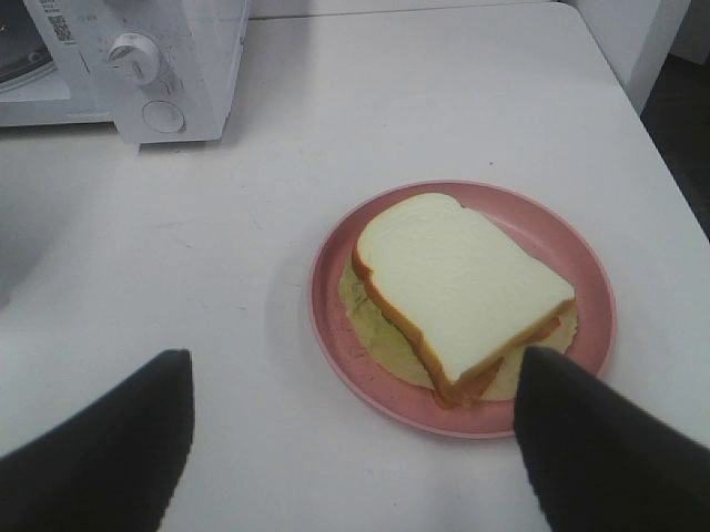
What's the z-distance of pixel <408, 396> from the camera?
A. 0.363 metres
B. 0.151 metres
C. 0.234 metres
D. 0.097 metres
A
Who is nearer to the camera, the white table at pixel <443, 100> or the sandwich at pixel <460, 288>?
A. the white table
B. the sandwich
B
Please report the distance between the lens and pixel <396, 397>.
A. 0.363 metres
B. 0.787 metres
A
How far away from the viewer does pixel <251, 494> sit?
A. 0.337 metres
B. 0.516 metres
A
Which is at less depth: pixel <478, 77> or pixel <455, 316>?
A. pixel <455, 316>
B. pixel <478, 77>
A
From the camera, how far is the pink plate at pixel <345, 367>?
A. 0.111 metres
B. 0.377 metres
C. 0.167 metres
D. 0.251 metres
B
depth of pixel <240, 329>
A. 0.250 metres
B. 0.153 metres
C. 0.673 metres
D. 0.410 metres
D
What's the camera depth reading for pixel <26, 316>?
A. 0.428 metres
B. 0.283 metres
A
